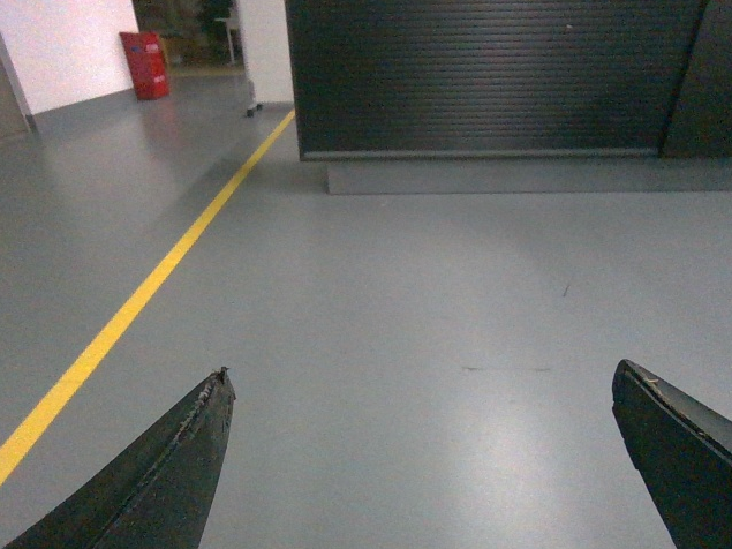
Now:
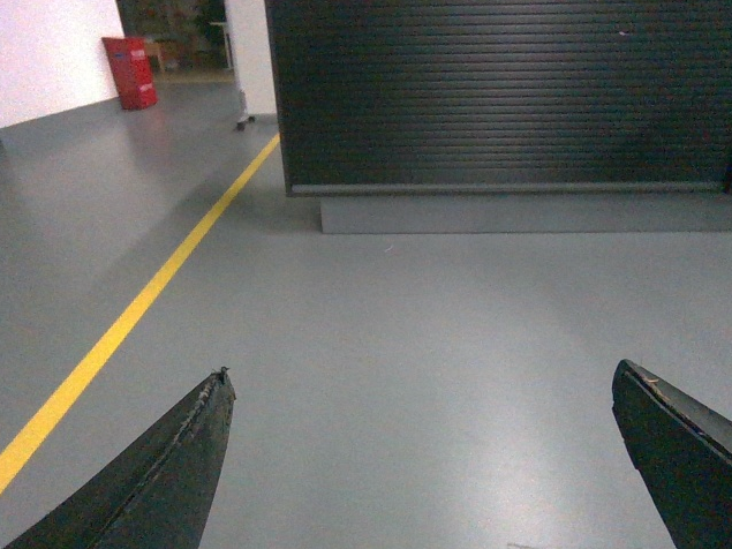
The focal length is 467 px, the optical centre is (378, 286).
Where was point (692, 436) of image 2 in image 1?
on the gripper
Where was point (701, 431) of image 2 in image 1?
on the gripper
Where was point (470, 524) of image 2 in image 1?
[448, 413]
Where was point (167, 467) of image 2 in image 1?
on the gripper
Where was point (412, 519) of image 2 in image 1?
[402, 410]
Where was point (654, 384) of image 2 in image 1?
on the gripper
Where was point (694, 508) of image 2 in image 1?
on the gripper
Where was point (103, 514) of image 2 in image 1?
on the gripper
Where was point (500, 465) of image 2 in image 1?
[474, 374]
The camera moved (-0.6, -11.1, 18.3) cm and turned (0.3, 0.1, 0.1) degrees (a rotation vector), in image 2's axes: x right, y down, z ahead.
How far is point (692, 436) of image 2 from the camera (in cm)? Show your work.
Match in image 1: it moves with the camera, so can't triangulate
Depth ≈ 7.6 cm
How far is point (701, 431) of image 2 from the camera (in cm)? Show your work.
Match in image 1: it moves with the camera, so can't triangulate
Depth ≈ 7.4 cm
